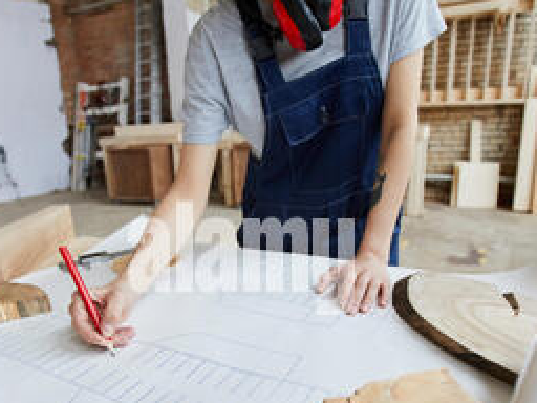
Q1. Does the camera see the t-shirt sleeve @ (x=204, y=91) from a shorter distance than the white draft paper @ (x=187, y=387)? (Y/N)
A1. N

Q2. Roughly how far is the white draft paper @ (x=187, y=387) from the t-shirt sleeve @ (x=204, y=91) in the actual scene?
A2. 73.4 centimeters or so.

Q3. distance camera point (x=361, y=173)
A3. Maybe 120.7 centimeters.

